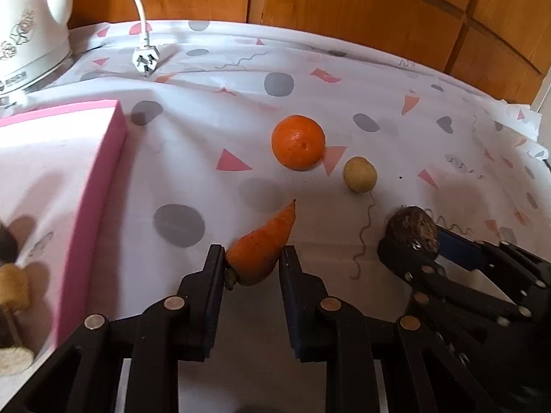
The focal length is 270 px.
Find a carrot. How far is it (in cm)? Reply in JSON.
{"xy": [262, 249], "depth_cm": 11.4}
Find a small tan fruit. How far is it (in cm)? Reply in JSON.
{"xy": [359, 175], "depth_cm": 18.1}
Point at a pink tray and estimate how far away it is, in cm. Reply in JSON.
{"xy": [98, 210], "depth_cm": 13.4}
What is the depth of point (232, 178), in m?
0.179
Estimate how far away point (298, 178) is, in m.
0.189
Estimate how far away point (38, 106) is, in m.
0.218
